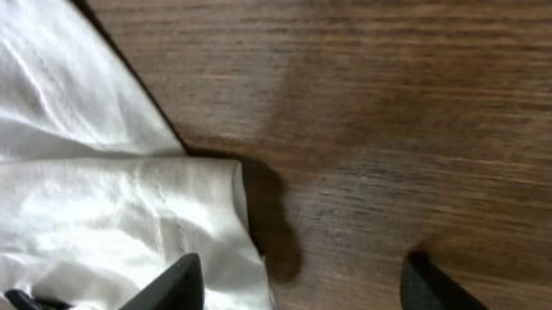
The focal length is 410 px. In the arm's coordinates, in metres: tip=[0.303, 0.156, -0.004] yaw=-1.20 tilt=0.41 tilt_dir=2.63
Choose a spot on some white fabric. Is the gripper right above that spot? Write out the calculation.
White fabric: at (29, 80)
Spot straight below the gripper: (324, 240)
Error right in the picture: about -0.072 m
Error up in the picture: about 0.035 m
Picture right, in the arm's axes = (cos(yaw), sin(yaw)) = (cos(-1.20), sin(-1.20)) = (0.362, -0.932)
Picture up, in the arm's axes = (-sin(yaw), cos(yaw)) = (0.932, 0.362)
Move = error right * picture right + error up * picture up = -0.072 * (0.362, -0.932) + 0.035 * (0.932, 0.362) = (0.007, 0.080) m
Goal = tip + move = (0.303, 0.156) + (0.007, 0.080) = (0.310, 0.236) m
Length of the move = sqrt(0.007^2 + 0.080^2) = 0.080 m
Lined up (within 0.02 m)? 0.080 >= 0.02, so no
